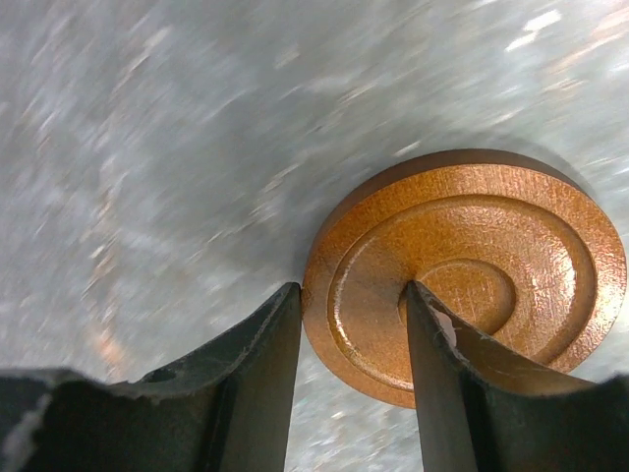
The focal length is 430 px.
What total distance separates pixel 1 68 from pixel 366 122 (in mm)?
101

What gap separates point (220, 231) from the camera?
5.81 inches

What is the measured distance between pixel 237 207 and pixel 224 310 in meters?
0.047

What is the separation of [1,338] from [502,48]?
0.216 meters

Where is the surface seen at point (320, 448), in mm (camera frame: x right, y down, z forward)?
(4, 108, 216)

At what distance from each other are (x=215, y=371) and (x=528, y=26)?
0.109 meters

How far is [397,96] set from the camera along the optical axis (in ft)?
0.382

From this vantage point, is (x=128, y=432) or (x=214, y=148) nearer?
(x=128, y=432)

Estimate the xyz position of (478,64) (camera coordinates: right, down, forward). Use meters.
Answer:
(0.044, -0.046, 0.109)

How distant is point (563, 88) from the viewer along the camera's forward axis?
0.360 feet

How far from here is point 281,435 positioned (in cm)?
10.5

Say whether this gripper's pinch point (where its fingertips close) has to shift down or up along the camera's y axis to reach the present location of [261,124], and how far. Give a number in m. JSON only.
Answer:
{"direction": "up", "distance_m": 0.051}

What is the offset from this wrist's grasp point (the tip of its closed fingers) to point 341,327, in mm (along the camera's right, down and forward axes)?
(-4, 14, 4)

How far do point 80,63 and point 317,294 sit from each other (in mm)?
96

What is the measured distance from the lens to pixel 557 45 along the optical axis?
0.104 m

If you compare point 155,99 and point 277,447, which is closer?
point 277,447

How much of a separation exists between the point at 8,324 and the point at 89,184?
0.084 metres

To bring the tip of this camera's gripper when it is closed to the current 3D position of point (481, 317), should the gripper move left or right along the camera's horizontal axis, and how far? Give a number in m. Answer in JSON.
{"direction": "right", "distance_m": 0.047}

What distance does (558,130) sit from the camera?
4.57 inches

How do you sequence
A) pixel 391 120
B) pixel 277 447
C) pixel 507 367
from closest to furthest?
pixel 507 367 → pixel 277 447 → pixel 391 120

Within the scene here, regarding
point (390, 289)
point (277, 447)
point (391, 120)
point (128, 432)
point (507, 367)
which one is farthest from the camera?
point (390, 289)

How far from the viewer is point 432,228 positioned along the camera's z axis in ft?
0.431

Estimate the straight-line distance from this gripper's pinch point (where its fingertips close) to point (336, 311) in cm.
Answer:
0.9

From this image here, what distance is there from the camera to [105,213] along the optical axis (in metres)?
0.148

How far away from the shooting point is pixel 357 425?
202 millimetres

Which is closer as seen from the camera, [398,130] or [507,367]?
[507,367]

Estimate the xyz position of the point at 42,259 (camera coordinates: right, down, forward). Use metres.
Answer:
(-0.097, 0.008, 0.162)
